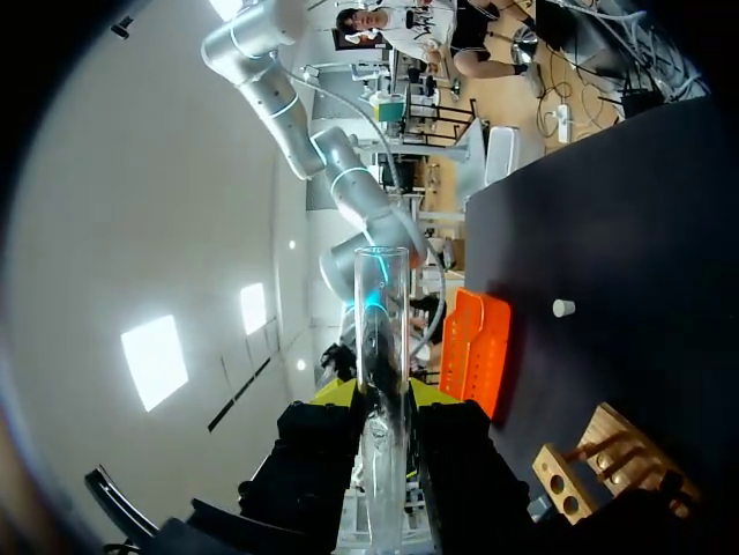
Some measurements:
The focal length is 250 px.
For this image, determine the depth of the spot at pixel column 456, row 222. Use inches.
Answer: 109.5
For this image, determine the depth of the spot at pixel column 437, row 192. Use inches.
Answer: 142.9
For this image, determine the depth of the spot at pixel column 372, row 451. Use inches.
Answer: 3.7
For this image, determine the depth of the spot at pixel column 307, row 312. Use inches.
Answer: 208.6
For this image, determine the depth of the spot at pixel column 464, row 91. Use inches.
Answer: 79.7
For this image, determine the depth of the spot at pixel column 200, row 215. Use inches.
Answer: 70.1
